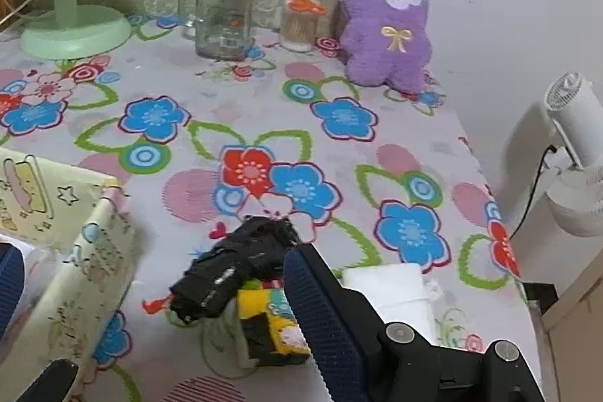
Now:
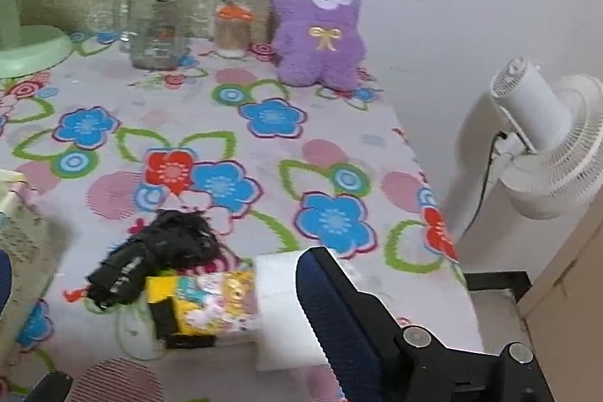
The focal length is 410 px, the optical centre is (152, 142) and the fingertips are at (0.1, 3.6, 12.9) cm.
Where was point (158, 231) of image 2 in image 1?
[249, 241]
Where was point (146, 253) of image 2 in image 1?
[238, 265]
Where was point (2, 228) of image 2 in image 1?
[96, 242]
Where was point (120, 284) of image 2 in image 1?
[210, 298]
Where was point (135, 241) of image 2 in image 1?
[224, 250]
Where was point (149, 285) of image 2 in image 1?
[240, 299]
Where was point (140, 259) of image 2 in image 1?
[231, 271]
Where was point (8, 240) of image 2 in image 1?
[100, 254]
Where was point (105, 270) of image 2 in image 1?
[195, 282]
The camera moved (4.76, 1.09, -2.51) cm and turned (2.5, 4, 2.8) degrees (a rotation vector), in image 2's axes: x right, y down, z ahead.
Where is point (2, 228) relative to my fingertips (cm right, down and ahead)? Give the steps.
In image 1: (96, 242)
Lens distortion: too large to triangulate
Depth ≈ 22.5 cm
Right of the camera ≈ -8.7 cm
Down from the camera ≈ 5.0 cm
Offset = (right, down, depth) - fingertips = (-8.7, 5.0, 22.5) - (0.1, 3.6, 12.9) = (-8.8, 1.4, 9.6) cm
Between the fingers? no
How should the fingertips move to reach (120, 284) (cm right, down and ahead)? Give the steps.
In image 1: (210, 298)
Lens distortion: too large to triangulate
Depth ≈ 27.1 cm
Right of the camera ≈ -2.2 cm
Down from the camera ≈ 9.9 cm
Offset = (right, down, depth) - fingertips = (-2.2, 9.9, 27.1) - (0.1, 3.6, 12.9) = (-2.3, 6.3, 14.2) cm
Between the fingers? no
